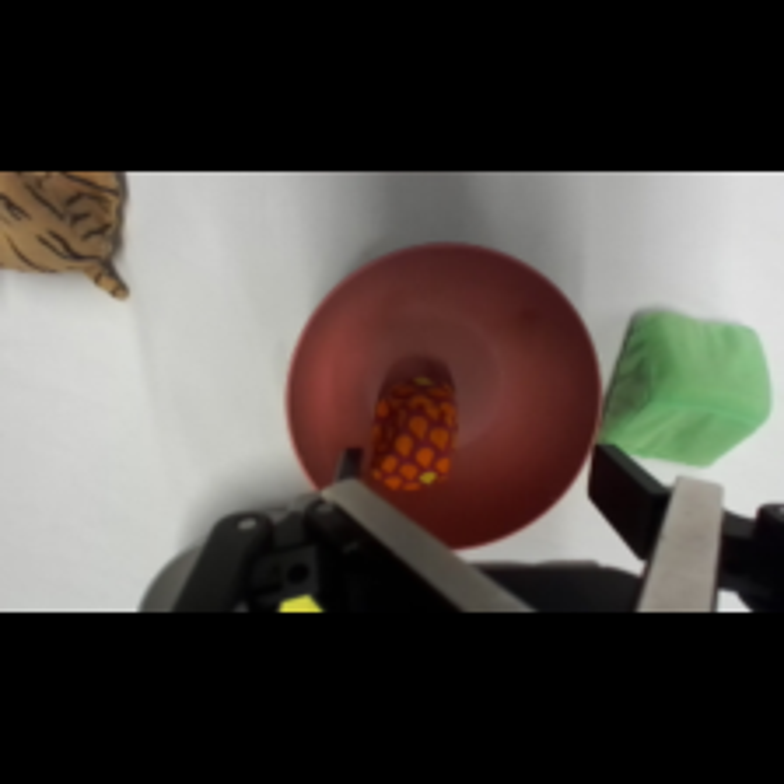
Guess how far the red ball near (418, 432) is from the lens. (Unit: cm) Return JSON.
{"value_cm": 25.0}
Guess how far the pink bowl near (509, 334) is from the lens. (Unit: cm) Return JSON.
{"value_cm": 26.8}
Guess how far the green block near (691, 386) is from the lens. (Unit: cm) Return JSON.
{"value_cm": 24.1}
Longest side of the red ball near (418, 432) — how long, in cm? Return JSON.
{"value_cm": 7.2}
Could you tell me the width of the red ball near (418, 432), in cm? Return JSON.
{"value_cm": 4.9}
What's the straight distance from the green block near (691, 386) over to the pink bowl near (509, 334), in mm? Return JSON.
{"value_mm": 106}
